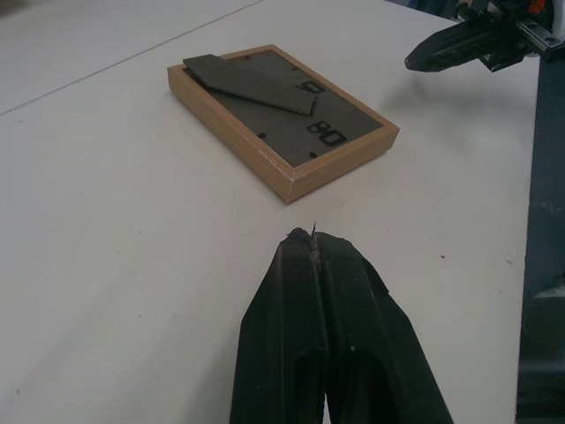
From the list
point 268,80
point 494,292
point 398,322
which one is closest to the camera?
point 398,322

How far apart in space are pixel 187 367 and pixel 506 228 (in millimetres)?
227

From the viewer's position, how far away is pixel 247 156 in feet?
0.777

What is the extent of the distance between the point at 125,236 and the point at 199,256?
0.043 m

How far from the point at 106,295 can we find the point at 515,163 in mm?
324

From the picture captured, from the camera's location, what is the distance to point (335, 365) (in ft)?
0.199

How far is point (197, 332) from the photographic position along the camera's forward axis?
16.3 centimetres

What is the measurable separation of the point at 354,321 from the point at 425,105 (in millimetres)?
328

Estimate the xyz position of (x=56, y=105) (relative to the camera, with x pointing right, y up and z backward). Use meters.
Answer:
(-0.171, 0.082, -0.262)

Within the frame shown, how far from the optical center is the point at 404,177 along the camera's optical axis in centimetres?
26.3

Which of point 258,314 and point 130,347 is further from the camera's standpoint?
point 130,347

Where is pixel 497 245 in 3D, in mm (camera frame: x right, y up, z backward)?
(144, -21, -231)

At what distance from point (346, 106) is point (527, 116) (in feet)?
0.701

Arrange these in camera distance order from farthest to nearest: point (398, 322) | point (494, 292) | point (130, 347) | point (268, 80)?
point (268, 80)
point (494, 292)
point (130, 347)
point (398, 322)

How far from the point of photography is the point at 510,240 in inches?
9.28

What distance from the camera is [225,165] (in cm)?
24.3

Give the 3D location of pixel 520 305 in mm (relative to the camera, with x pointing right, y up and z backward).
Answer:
(140, -54, -202)

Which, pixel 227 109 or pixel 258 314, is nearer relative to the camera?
pixel 258 314

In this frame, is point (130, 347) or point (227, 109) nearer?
point (130, 347)

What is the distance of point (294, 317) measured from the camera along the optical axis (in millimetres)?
63

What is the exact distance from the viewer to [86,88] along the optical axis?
28.0cm

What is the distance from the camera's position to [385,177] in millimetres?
260

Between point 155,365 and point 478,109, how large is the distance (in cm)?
36.4
